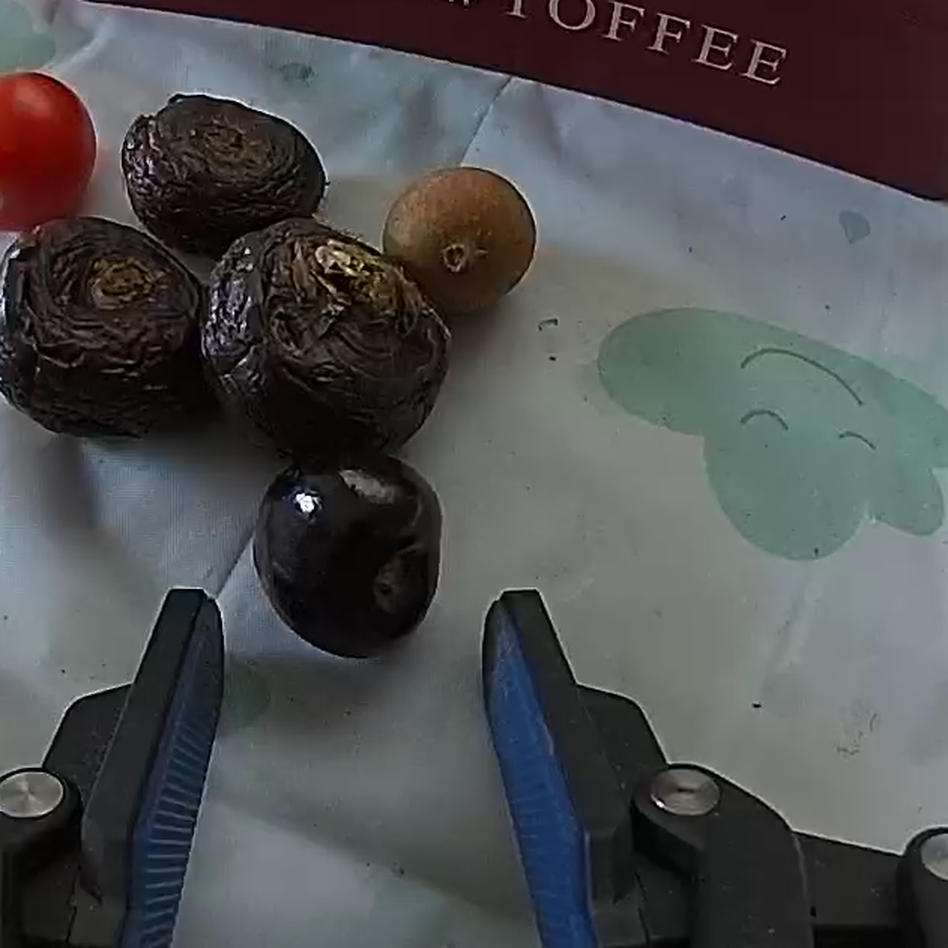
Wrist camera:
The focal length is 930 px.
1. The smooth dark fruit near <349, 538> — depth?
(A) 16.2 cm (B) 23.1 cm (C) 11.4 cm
C
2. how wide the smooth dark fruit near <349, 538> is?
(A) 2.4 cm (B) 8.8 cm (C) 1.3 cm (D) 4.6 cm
A
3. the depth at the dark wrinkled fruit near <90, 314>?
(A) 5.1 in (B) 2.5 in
A
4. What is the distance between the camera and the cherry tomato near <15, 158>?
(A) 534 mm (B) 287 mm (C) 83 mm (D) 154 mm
D
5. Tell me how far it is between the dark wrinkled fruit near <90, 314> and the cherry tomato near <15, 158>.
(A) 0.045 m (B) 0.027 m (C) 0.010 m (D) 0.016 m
A
